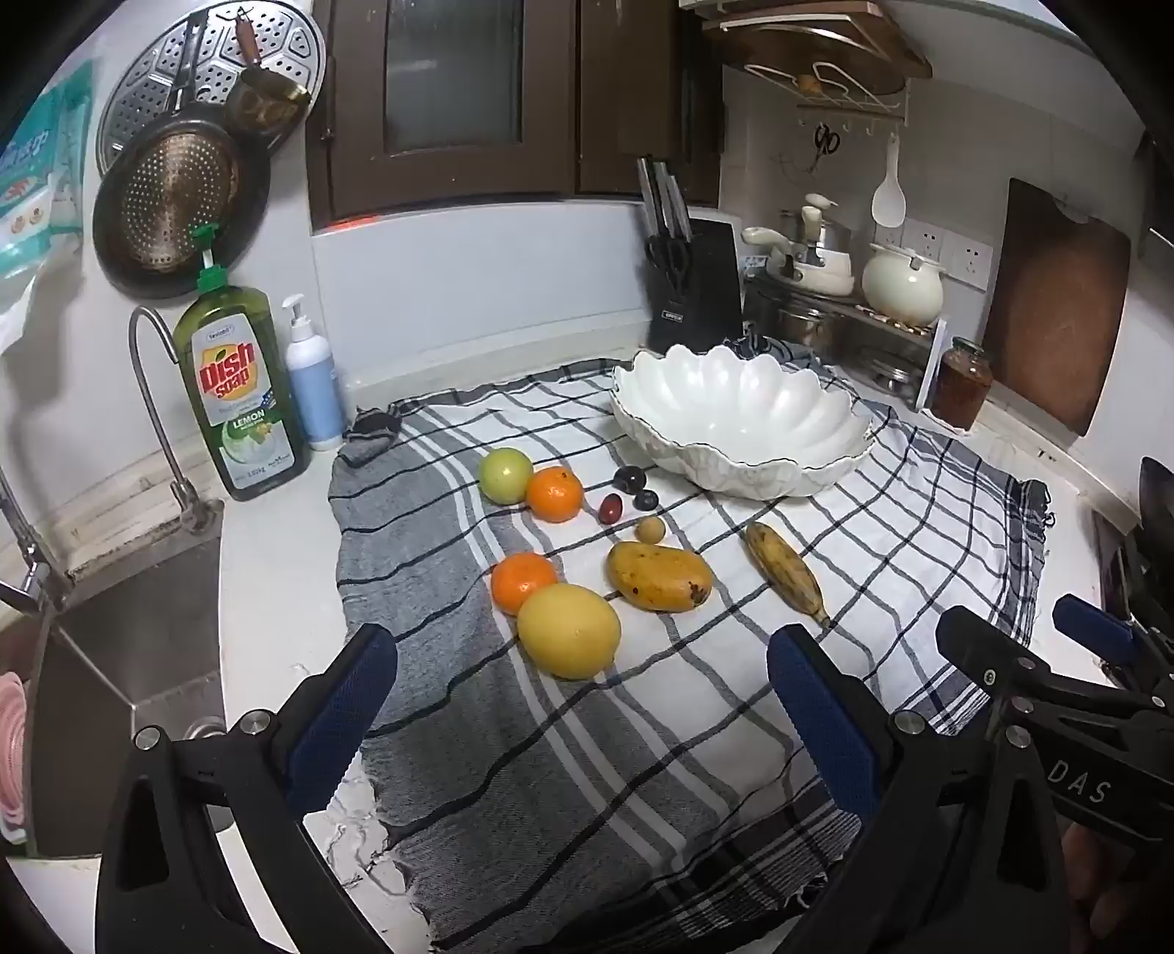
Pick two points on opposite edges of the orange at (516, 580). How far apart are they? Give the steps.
Physical span: about 4.4 cm
Edges: (493, 599), (545, 558)
Span in the image = sqrt((545 - 493)^2 + (599 - 558)^2) = 66 px
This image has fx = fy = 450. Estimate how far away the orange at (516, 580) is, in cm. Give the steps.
Depth = focal length * physical span / span in the image = 450 * 4.4 / 66 = 30.0 cm
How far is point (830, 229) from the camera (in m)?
0.602
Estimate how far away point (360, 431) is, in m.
0.475
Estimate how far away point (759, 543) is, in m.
0.331
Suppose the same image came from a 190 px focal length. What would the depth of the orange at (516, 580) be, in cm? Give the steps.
Depth = focal length * physical span / span in the image = 190 * 4.4 / 66 = 12.7 cm
